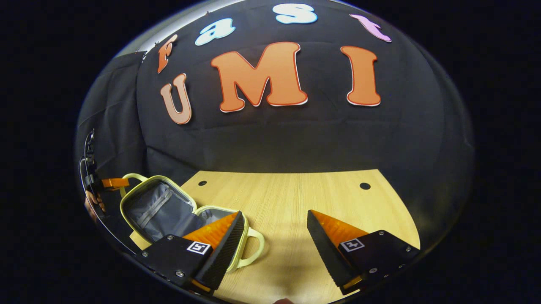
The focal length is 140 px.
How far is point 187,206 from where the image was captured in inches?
16.92

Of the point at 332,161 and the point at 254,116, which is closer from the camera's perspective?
the point at 254,116

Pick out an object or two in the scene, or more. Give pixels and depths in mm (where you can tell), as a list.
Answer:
- pale yellow suitcase (158, 207)
- wooden table (304, 198): 522 mm

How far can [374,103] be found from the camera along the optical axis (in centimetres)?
39.4

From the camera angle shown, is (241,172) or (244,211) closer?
(244,211)

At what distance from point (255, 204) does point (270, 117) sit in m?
0.408

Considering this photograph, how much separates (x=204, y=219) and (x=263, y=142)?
0.448 meters

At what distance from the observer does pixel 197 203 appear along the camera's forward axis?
54.1 centimetres

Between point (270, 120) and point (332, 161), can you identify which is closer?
point (270, 120)

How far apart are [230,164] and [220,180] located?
11.9cm

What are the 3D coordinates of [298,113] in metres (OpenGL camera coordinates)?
(0.100, 0.187, -0.495)

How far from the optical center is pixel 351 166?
60.0cm

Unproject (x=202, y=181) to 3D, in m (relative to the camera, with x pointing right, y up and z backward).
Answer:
(-0.416, -0.174, -0.716)

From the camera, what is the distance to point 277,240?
351mm

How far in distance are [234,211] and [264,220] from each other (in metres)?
0.119

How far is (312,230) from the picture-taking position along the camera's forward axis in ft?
0.406

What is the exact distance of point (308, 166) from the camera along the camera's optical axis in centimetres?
64.6

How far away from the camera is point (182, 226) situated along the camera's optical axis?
319 millimetres
